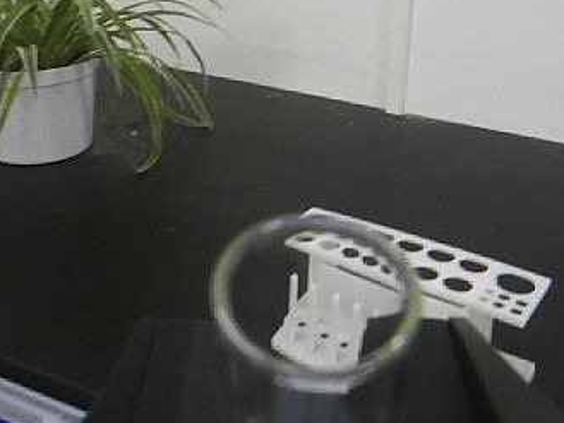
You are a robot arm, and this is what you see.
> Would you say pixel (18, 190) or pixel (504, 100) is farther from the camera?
pixel (504, 100)
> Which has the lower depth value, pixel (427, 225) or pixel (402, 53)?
pixel (427, 225)
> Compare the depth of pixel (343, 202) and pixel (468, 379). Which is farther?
pixel (343, 202)
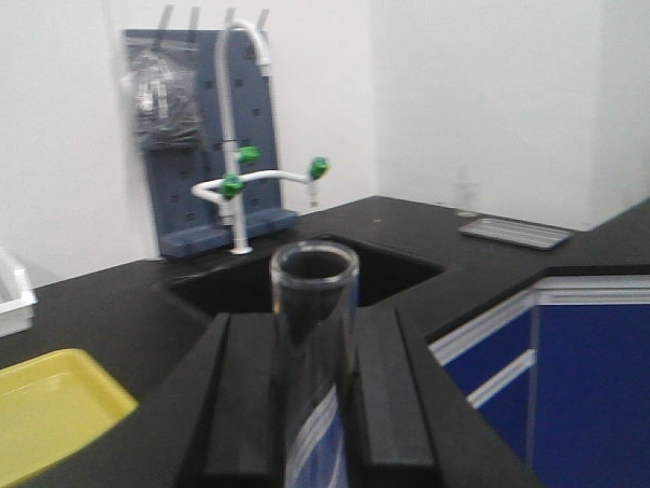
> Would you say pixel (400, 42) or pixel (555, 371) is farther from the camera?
pixel (400, 42)
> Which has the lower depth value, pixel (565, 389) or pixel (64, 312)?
pixel (64, 312)
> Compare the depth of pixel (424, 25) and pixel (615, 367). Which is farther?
pixel (424, 25)
